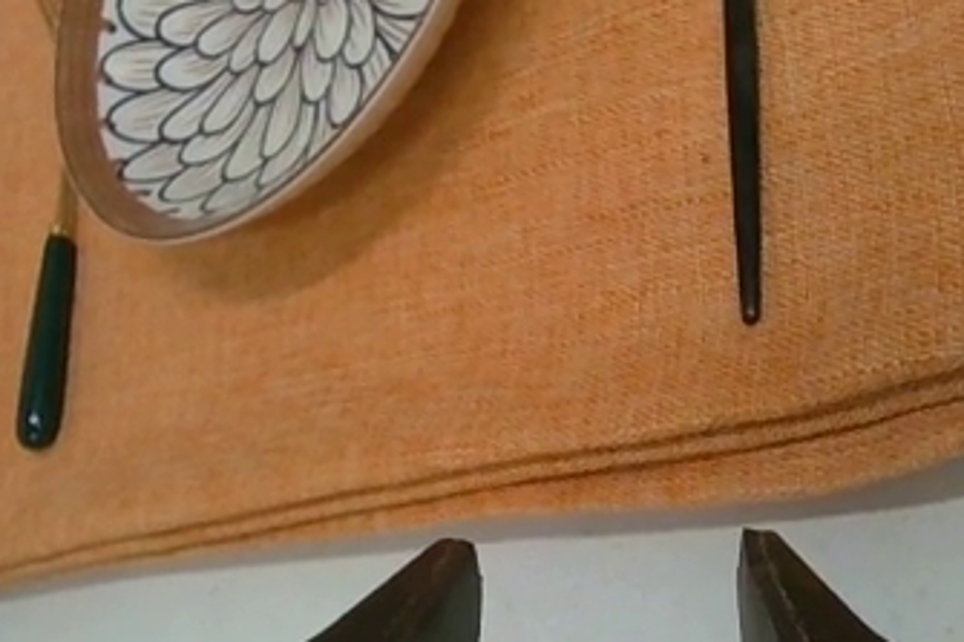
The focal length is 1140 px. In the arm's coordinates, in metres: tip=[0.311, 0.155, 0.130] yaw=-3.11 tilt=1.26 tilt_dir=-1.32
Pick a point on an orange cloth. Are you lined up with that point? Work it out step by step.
Orange cloth: at (484, 326)
Where the gripper would land if lowered vertically: (915, 638)
Error right in the image ≈ -0.102 m
Error up in the image ≈ 0.086 m
Image right, in the arm's axes = (cos(yaw), sin(yaw)) = (cos(-3.11), sin(-3.11)) = (-1.000, -0.032)
Image up, in the arm's axes = (-sin(yaw), cos(yaw)) = (0.032, -1.000)
Move = error right × image right + error up × image up = -0.102 × (-1.000, -0.032) + 0.086 × (0.032, -1.000) = (0.105, -0.083) m
Target = tip + move = (0.311, 0.155) + (0.105, -0.083) = (0.416, 0.072) m
Distance to move = √(0.105² + (-0.083)²) = 0.134 m
Lined up (within 0.02 m)? 0.134 ≥ 0.02, so no
